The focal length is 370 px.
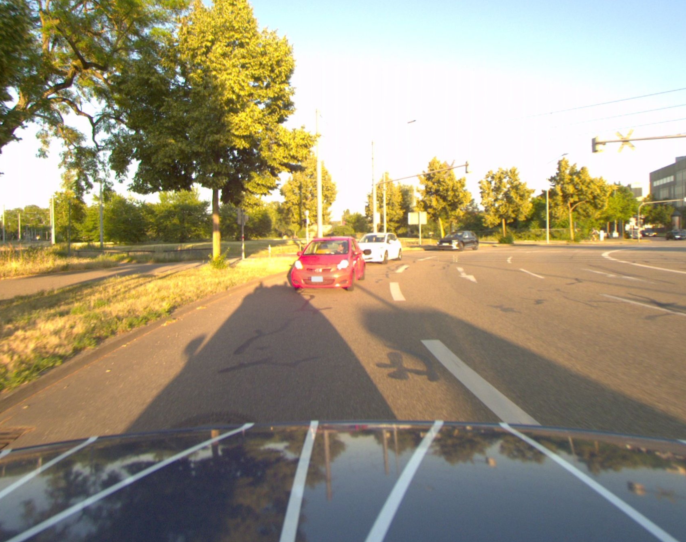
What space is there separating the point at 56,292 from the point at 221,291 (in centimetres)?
496

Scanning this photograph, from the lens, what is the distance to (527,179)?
135 ft

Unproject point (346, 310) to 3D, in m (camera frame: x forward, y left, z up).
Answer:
(8.32, -0.03, -0.84)

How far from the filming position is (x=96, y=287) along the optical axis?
35.3 feet

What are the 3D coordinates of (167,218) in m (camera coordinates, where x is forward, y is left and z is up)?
(54.58, 27.38, 8.12)

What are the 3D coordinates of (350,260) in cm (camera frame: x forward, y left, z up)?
(1023, -16, 32)

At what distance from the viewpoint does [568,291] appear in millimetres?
10245

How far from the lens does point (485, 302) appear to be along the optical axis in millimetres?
8856

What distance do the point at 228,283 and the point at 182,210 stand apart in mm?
49411

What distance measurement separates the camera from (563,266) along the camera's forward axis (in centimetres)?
1597

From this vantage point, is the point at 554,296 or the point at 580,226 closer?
the point at 554,296

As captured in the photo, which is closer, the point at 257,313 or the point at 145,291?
the point at 257,313

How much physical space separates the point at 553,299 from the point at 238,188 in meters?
12.5

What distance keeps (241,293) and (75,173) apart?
41.3 ft

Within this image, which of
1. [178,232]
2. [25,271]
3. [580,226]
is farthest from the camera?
[580,226]

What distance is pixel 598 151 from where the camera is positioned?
2073 centimetres

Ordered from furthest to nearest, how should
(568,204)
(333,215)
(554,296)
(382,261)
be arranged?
(568,204), (333,215), (382,261), (554,296)

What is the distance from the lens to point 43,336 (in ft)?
18.2

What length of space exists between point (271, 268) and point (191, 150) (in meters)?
6.69

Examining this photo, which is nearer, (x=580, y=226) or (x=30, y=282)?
(x=30, y=282)

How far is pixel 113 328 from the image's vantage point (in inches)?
245

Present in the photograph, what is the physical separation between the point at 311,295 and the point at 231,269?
757 cm

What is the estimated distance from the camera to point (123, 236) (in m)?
52.9
